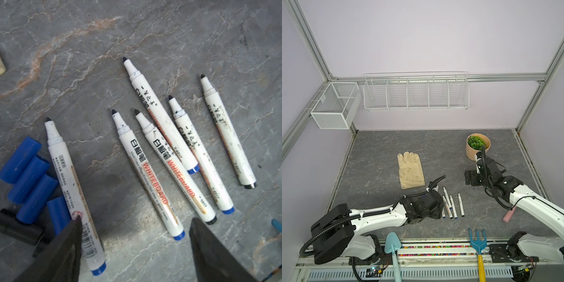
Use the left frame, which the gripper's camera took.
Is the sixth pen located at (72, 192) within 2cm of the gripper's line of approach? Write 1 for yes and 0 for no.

0

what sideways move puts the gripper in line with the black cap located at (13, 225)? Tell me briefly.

It's 9cm to the left.

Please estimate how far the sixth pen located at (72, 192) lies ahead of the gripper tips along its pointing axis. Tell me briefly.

4cm along the approach axis.

